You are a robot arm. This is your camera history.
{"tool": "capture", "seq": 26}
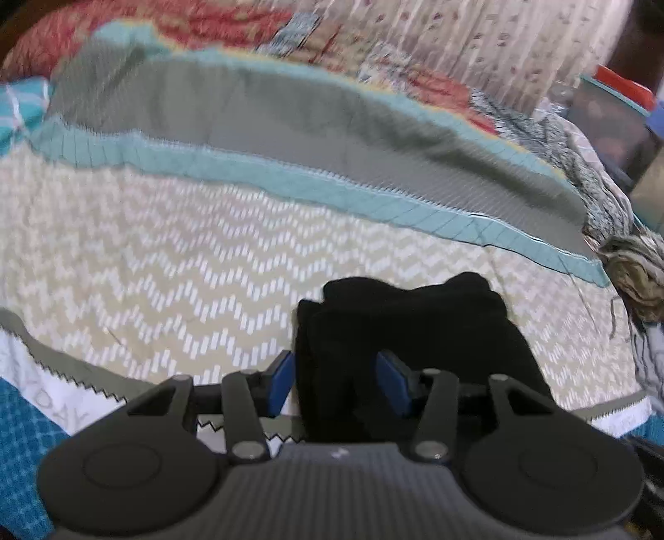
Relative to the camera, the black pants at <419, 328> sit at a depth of 21.3cm.
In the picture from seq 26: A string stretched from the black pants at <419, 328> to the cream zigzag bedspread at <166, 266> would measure 22.8cm.
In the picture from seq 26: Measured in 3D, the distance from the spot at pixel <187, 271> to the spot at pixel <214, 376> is 10.6cm.
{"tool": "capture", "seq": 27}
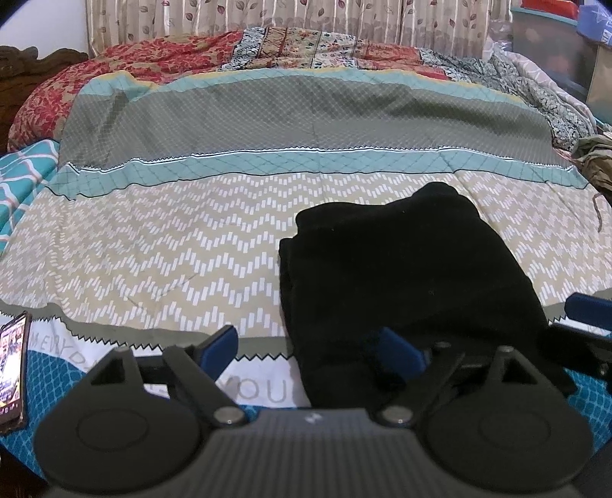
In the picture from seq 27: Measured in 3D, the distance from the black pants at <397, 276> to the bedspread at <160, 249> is 25.6cm.
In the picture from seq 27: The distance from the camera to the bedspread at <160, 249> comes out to 29.6cm.
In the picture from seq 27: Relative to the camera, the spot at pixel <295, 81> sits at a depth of 53.9cm.
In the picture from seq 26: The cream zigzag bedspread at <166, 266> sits 25.8cm from the camera.
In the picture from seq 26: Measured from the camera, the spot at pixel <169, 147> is 39.1cm away.
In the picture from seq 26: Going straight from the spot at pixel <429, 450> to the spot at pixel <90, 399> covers 22.9cm.
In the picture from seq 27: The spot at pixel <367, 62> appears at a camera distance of 68.3cm.
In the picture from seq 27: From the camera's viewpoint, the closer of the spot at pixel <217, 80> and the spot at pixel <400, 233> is the spot at pixel <400, 233>.
